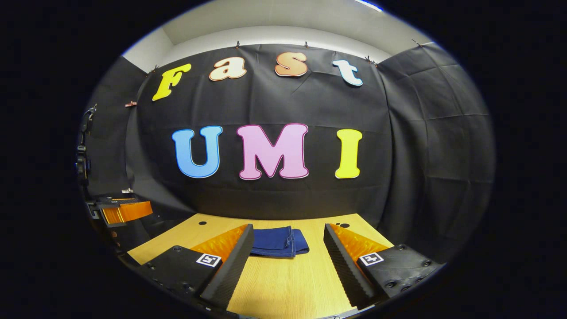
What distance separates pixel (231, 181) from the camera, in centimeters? ~67.8 cm
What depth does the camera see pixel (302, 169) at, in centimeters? ~68.3 cm
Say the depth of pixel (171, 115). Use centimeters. ~56.9 cm
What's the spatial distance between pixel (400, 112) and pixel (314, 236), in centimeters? ~100.4 cm
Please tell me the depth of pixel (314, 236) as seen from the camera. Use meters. ~0.578 m
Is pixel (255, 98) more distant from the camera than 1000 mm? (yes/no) No
